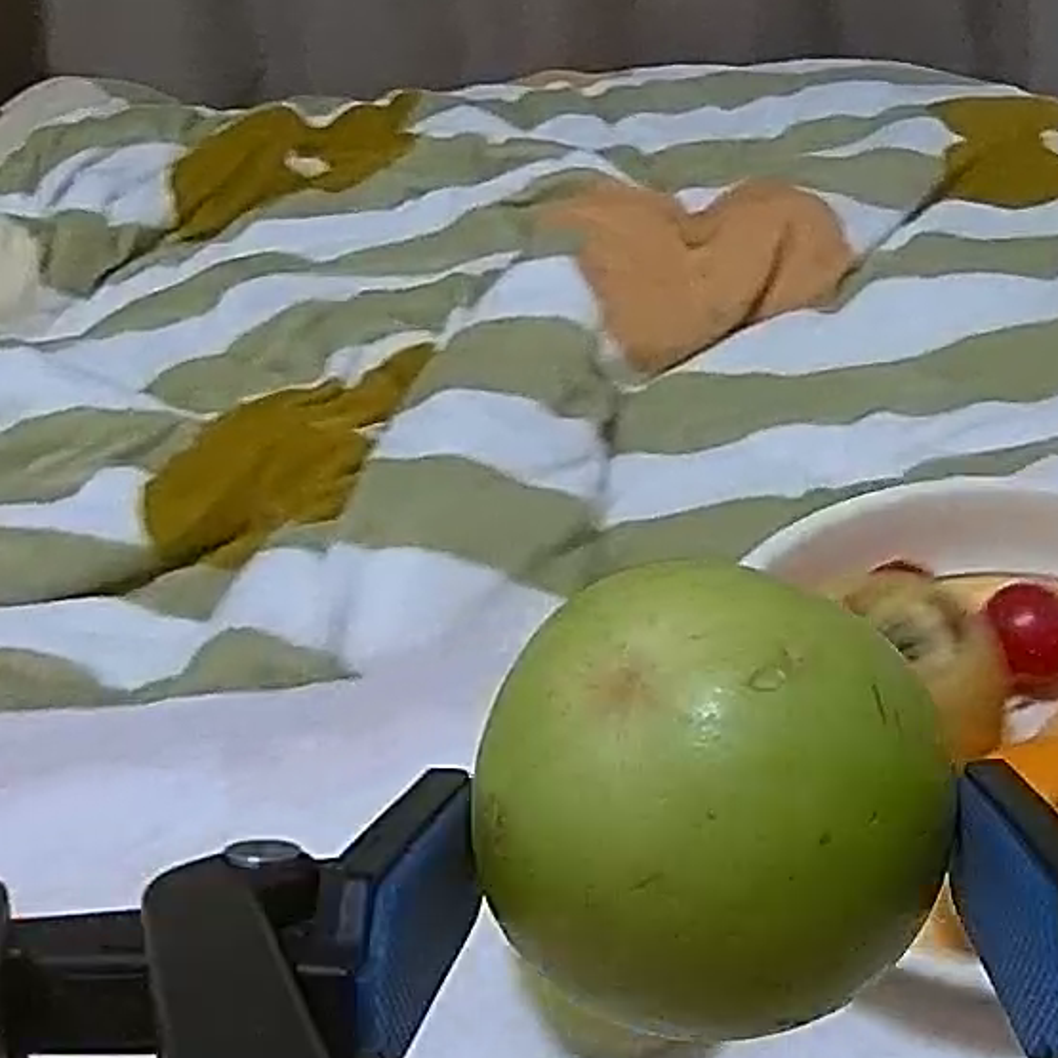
What's the distance to the large green apple from the camera position, in cm?
~12.8 cm.
Give the depth of the striped quilt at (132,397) relative to the camera. Answer in cm.
~87.6 cm.
narrower than 10 cm, the large green apple? (yes/no)
Yes.
